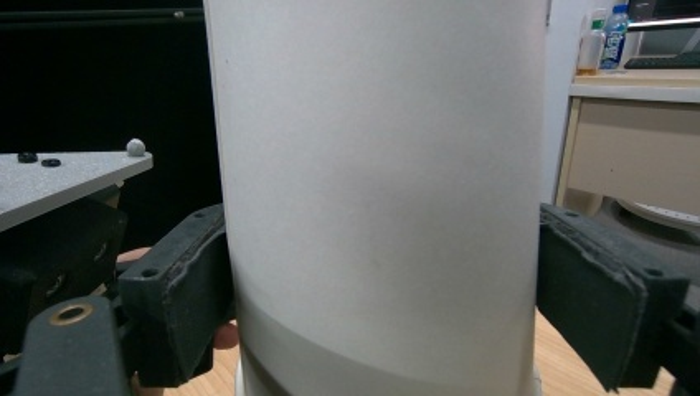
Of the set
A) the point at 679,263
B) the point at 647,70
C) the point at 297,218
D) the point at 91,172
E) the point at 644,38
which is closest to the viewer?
the point at 297,218

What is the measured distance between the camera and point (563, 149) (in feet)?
4.39

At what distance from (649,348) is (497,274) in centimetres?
3.2

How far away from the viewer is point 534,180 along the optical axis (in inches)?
2.55

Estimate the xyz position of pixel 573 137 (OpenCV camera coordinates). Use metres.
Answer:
(0.825, -0.220, 1.310)

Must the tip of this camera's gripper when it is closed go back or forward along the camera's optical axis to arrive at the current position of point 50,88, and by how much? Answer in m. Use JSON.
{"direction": "forward", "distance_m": 0.814}

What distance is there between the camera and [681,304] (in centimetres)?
6.2

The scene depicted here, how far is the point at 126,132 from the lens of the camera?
106.2cm

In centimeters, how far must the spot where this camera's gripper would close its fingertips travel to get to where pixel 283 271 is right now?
5.5

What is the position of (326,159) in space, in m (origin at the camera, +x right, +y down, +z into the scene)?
(-0.003, -0.006, 0.054)

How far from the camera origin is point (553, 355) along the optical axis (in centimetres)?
39.3

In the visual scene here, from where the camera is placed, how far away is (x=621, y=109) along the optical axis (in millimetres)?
1171

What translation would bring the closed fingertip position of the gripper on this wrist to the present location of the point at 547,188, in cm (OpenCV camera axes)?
(78.6, -4.1, 132.2)

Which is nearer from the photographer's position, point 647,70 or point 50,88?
point 50,88

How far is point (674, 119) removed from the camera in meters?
1.08

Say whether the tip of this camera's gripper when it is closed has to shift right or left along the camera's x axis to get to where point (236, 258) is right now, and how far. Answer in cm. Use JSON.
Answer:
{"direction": "left", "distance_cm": 3.1}

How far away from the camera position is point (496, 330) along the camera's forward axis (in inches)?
2.55

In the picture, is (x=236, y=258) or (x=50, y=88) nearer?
(x=236, y=258)

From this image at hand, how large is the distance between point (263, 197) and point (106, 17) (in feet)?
3.92

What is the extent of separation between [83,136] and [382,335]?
1.22 metres

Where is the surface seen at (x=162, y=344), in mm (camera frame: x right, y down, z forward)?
(-33, 26, 63)

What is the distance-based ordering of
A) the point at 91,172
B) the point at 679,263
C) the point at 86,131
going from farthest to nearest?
the point at 679,263, the point at 86,131, the point at 91,172

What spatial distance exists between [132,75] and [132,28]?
0.12 meters

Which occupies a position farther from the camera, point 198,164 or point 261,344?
point 198,164

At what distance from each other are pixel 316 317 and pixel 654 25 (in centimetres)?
186.0

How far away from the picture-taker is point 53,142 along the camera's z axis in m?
0.96
